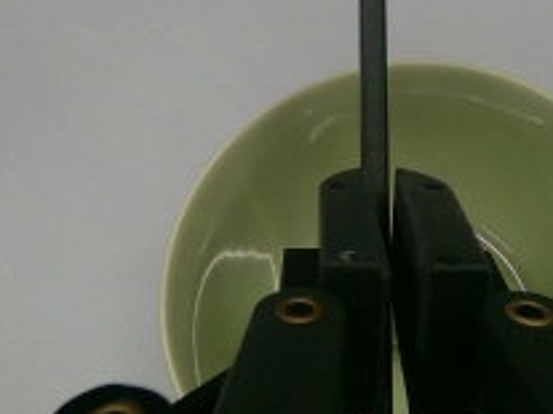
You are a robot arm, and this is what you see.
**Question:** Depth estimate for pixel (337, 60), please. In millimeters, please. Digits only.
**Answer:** 264

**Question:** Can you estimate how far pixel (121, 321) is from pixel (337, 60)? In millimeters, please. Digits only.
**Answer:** 146

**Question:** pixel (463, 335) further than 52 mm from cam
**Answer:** Yes.

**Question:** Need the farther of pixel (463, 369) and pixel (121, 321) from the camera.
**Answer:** pixel (121, 321)

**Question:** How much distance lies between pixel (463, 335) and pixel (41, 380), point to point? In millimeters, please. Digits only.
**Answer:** 195

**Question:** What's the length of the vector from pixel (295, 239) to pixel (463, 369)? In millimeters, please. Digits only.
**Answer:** 122

